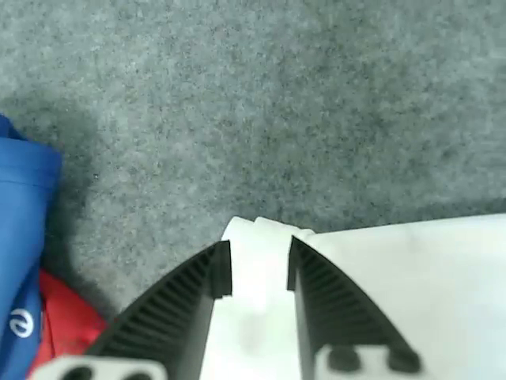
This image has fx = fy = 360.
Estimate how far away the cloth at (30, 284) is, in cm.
15.7
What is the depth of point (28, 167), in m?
0.145
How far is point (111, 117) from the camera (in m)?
0.178
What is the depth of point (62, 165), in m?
0.181
